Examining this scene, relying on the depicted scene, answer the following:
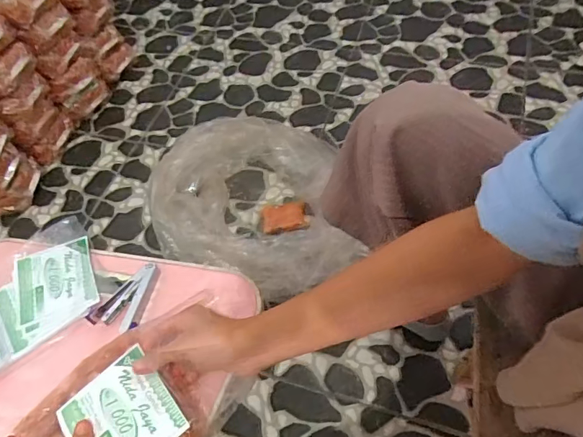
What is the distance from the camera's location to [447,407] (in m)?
0.633

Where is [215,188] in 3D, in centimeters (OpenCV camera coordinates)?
(-14.1, -5.6, 81.2)

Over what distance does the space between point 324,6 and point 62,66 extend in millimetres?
639

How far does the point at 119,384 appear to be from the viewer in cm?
39.4

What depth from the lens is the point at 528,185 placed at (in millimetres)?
292

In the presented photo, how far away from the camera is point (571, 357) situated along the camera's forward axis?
363 millimetres

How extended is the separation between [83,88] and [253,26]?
437mm

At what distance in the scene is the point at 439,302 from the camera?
1.141ft

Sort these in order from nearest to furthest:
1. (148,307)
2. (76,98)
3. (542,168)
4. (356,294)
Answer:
(542,168), (356,294), (148,307), (76,98)

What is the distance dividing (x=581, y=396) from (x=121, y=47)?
1.078 metres

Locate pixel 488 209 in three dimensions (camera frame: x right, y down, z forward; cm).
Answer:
(14.1, -0.7, 31.7)

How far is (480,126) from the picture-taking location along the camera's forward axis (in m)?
0.406

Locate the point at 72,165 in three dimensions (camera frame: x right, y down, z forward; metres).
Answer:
(-0.467, -0.112, 0.925)

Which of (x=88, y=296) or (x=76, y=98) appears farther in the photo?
(x=76, y=98)

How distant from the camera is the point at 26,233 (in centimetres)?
85.8

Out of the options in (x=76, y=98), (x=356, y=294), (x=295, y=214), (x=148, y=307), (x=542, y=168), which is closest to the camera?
(x=542, y=168)

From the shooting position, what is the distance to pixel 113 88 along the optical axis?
3.376ft

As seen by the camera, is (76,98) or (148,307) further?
(76,98)

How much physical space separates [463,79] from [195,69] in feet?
1.998

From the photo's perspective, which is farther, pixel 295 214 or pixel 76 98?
pixel 76 98

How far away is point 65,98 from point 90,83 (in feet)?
0.220

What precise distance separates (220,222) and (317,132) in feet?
1.010

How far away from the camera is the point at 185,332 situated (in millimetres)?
389
